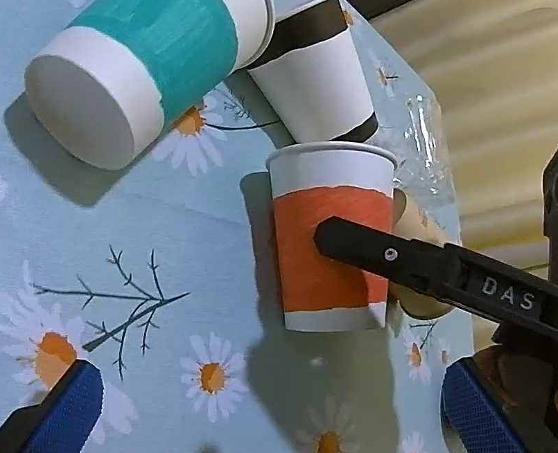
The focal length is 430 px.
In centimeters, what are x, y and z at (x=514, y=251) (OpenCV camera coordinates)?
(55.4, 5.3, 90.0)

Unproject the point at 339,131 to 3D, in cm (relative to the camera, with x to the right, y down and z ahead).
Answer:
(3.6, -5.7, 25.2)

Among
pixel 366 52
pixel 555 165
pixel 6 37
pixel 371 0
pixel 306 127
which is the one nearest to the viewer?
pixel 6 37

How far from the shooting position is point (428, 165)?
31.7 centimetres

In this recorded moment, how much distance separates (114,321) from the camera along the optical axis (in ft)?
0.523

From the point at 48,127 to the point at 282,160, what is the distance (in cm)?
11.5

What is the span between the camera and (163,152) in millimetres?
199

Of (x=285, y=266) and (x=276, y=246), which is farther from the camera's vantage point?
(x=276, y=246)

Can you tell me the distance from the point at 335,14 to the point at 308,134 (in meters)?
0.075

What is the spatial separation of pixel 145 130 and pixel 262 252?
0.377 feet

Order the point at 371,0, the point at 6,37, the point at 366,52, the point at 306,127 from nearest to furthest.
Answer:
the point at 6,37 → the point at 306,127 → the point at 366,52 → the point at 371,0

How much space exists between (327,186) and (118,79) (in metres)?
0.116

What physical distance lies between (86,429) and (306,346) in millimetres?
167

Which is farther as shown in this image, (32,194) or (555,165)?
(555,165)

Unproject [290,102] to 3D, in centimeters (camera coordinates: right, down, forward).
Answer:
(0.7, -7.3, 24.6)

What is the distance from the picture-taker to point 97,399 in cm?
10.4

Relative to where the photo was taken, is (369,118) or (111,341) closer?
(111,341)

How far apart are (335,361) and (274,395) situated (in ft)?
0.206

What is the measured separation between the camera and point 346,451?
25.4cm

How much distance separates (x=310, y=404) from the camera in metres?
0.238

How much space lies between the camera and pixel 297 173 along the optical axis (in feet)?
0.698

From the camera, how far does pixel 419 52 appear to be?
1157mm

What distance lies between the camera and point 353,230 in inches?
7.57
